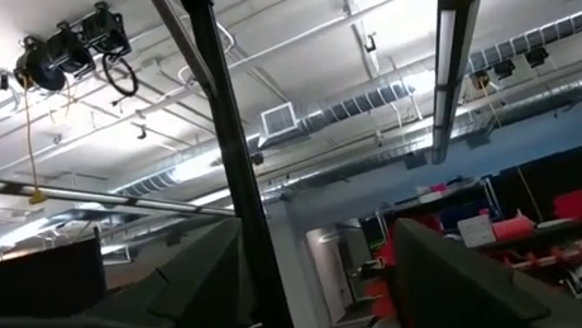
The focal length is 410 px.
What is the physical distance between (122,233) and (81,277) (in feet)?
12.89

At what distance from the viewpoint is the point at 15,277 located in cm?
181.3

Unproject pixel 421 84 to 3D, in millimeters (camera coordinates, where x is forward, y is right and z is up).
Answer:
(3972, 1258, 768)

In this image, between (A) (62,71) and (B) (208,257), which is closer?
(B) (208,257)

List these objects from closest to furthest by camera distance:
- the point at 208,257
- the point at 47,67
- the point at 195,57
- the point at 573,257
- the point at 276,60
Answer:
1. the point at 208,257
2. the point at 195,57
3. the point at 573,257
4. the point at 47,67
5. the point at 276,60

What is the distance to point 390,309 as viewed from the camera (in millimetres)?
2472

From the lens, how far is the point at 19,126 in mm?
3450

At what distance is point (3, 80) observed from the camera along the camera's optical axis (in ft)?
9.34

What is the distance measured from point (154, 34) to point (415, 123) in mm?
3262

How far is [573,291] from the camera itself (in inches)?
70.43

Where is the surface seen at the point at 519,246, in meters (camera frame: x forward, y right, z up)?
(1.918, 1.058, -0.382)

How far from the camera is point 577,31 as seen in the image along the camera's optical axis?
367.3 cm

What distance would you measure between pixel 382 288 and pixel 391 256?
7.88 inches

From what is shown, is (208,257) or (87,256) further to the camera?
(87,256)

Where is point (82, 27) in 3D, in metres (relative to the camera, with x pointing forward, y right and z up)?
(2.460, -1.285, 0.842)

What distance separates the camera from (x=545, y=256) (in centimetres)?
188.1

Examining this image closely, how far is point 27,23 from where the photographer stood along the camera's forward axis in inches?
96.97

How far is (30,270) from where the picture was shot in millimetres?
1831

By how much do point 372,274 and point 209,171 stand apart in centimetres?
274.4

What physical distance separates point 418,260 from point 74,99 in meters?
3.69

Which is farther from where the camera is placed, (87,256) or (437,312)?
(87,256)

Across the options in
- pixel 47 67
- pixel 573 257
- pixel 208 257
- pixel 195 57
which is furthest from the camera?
pixel 47 67

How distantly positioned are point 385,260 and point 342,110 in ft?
6.58
